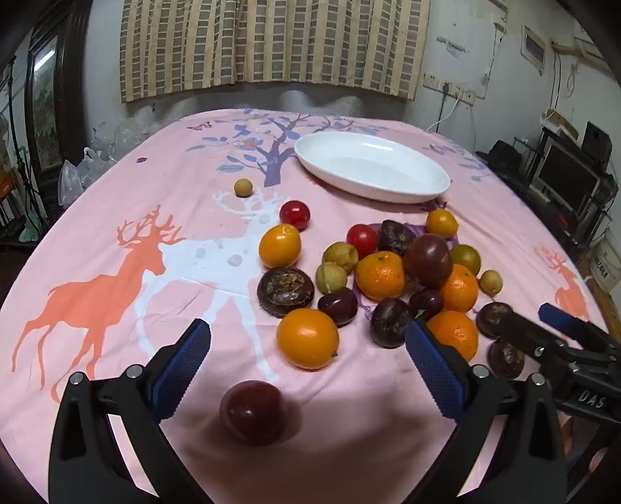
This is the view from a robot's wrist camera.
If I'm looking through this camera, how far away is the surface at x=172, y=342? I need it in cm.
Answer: 14 centimeters
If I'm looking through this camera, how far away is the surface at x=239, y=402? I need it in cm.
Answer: 10 centimeters
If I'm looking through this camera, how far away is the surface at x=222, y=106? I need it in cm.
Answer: 93 centimeters
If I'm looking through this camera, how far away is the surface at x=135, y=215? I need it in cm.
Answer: 24 centimeters
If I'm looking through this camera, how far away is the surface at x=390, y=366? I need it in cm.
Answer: 14 centimeters
